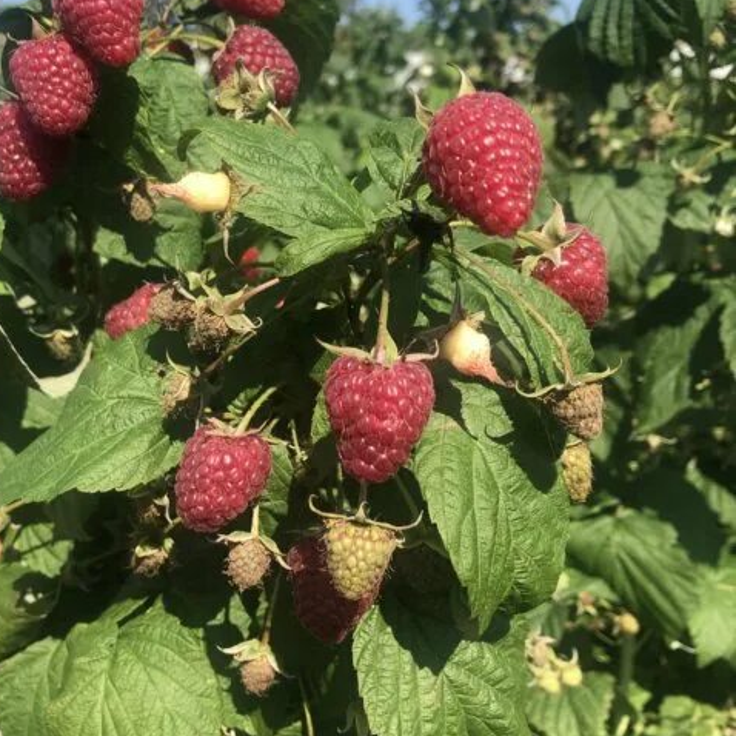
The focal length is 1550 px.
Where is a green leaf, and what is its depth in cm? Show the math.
Position in the image: (491, 516)
Edge pixels: (434, 416), (539, 601)
Apparent span = sqrt((539 - 434)**2 + (601 - 416)**2) = 213 px
Real span ~ 4.3 cm
Depth = focal length * real span / apparent span = 1550 * 4.3 / 213 = 31.3 cm
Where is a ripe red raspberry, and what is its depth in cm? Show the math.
Position in the image: (484, 160)
Edge pixels: (464, 96), (508, 234)
Apparent span = sqrt((508 - 464)**2 + (234 - 96)**2) = 145 px
Real span ~ 2.8 cm
Depth = focal length * real span / apparent span = 1550 * 2.8 / 145 = 29.9 cm
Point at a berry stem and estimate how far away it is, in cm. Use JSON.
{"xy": [307, 719], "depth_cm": 37.4}
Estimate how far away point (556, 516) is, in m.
0.321
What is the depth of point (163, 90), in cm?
38.8
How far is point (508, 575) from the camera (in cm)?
31.2
